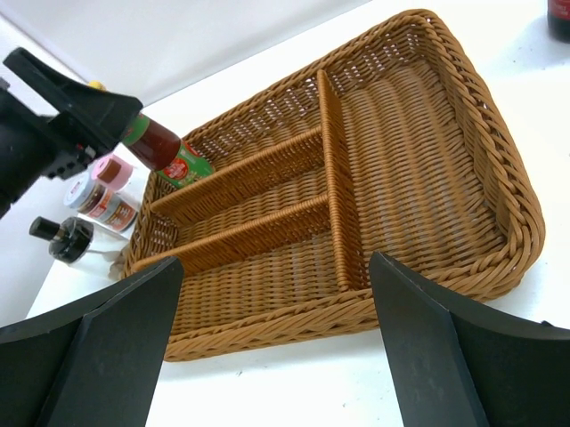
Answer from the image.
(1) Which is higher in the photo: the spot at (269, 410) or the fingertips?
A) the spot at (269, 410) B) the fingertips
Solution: B
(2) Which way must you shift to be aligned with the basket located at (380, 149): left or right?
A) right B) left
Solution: A
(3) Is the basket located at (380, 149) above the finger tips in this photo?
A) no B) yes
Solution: B
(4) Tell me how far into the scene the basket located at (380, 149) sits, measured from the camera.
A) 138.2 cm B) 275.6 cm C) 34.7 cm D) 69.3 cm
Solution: C
